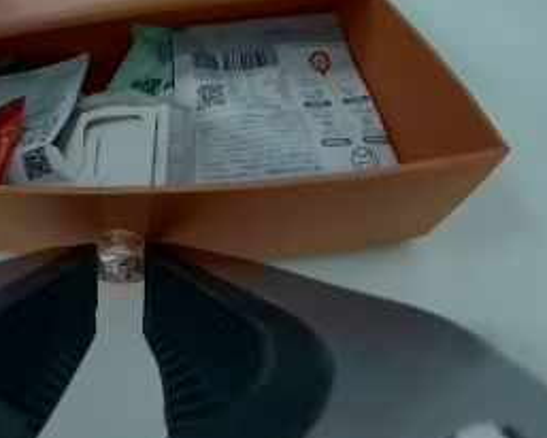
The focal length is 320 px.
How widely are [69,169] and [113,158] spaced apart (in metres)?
0.020

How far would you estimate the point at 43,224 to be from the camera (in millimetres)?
102

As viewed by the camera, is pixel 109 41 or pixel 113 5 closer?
pixel 113 5

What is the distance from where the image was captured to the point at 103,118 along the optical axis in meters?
0.119

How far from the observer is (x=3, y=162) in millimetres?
109

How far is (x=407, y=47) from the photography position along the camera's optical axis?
132 millimetres

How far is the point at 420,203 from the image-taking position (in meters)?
0.140

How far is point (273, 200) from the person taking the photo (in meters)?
0.112

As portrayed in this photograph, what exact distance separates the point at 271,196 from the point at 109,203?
53mm

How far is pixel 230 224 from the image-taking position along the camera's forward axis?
0.390ft

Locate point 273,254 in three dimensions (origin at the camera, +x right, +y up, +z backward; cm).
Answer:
(0.0, -1.4, -14.5)

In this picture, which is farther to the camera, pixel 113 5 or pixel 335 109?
pixel 335 109

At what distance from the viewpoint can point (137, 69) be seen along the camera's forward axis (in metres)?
0.141

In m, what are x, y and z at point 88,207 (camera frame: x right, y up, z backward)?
(-0.060, 0.001, -0.098)

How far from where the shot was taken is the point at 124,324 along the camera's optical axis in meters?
0.128

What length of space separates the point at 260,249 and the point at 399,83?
0.093 meters

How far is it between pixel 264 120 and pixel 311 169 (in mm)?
30

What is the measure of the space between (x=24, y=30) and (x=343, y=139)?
0.162 m

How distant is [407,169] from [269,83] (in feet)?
0.253

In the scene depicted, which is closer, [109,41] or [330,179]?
[330,179]

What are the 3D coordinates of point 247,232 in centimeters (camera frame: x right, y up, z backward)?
(-0.9, -0.5, -12.6)
